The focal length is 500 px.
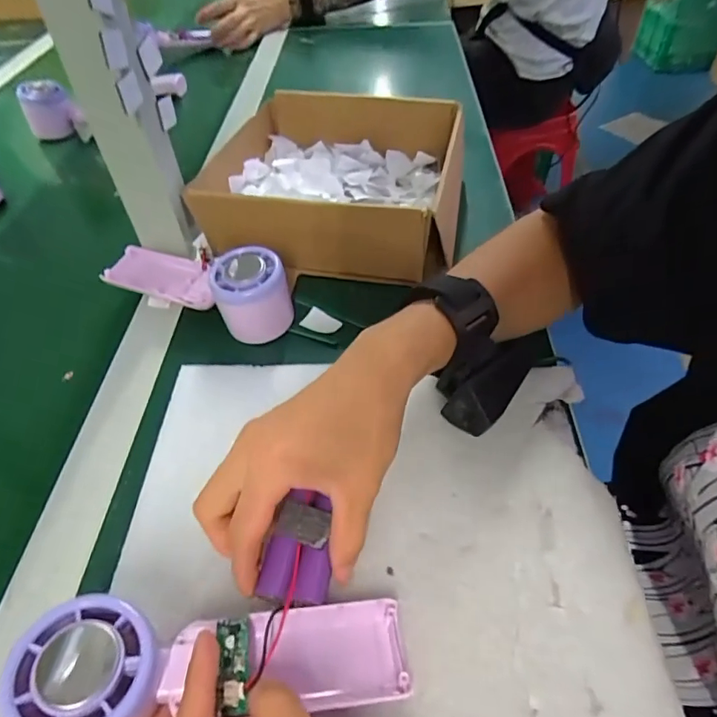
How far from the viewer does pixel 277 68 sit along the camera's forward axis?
879mm

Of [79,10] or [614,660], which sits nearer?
[614,660]

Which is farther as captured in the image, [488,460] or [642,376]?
[642,376]

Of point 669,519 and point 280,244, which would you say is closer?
point 669,519

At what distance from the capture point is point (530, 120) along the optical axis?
1.254 m

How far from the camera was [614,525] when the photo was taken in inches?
10.98

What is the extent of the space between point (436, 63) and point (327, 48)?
0.195m

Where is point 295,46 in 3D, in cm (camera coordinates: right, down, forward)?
(-10.9, -53.2, 86.3)

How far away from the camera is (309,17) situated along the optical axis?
0.930 m

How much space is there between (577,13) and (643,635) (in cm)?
132.0

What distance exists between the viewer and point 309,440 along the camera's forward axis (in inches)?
9.56

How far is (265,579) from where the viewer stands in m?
0.249

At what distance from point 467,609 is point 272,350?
8.77 inches

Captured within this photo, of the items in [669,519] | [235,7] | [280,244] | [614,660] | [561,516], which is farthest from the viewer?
[235,7]

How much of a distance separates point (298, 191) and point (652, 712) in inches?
17.98

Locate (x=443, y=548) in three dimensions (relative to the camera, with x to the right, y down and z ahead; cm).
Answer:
(4.7, 10.6, 27.7)

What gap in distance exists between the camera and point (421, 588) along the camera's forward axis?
0.865 ft

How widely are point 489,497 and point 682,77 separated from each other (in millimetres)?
2725

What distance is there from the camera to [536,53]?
3.581 ft

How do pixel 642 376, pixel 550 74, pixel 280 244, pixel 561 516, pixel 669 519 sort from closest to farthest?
pixel 561 516 < pixel 669 519 < pixel 642 376 < pixel 280 244 < pixel 550 74

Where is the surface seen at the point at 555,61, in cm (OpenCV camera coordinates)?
(43.1, -64.9, 112.5)

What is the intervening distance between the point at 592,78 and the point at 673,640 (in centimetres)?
129.7

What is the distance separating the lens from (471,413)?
291mm
